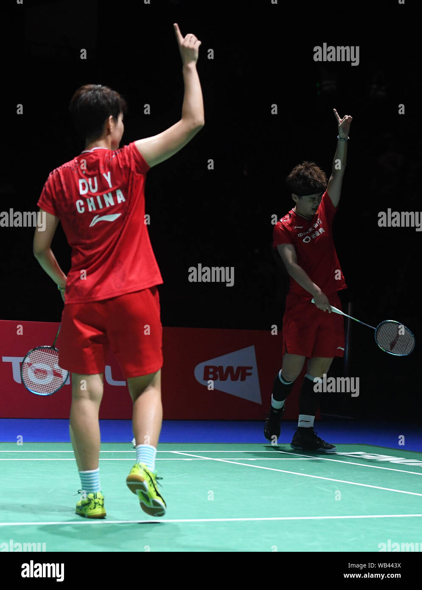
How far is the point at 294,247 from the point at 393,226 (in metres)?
14.0

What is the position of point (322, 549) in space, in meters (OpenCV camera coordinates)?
(0.36, 0.82, 5.33)

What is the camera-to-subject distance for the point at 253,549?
208 inches

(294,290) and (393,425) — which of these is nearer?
(294,290)

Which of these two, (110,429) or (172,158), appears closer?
(110,429)

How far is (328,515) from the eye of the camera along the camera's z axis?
22.1 feet

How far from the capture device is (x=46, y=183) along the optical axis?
21.2 feet

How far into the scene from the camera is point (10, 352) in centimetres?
1628

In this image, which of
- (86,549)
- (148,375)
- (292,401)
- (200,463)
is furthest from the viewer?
(292,401)

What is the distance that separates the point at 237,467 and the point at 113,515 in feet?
12.0

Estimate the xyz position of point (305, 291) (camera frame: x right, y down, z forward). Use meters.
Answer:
(0.68, -0.03, 11.80)

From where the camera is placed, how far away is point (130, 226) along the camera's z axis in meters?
6.18

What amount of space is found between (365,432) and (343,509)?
905cm

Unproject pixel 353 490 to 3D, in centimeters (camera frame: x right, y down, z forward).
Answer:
(72, 99, 835)

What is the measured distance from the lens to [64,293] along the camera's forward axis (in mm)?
6707

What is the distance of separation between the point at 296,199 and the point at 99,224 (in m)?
5.67

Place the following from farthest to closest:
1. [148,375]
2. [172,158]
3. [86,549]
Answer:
[172,158], [148,375], [86,549]

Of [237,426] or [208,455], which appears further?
[237,426]

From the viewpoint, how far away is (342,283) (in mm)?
11930

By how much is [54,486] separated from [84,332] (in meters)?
2.19

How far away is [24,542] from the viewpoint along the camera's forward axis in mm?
5309

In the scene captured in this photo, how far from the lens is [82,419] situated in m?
6.21

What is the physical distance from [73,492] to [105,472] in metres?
1.49
